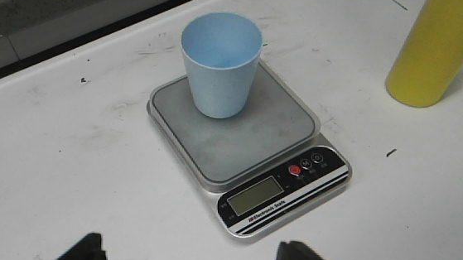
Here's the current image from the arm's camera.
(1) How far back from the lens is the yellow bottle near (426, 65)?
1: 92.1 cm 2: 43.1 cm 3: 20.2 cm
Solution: 2
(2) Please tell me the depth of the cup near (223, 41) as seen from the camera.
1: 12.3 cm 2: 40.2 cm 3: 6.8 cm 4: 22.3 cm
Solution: 2
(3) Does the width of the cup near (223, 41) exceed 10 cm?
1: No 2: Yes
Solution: 1
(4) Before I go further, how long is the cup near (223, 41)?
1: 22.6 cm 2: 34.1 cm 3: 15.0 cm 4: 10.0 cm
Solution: 4
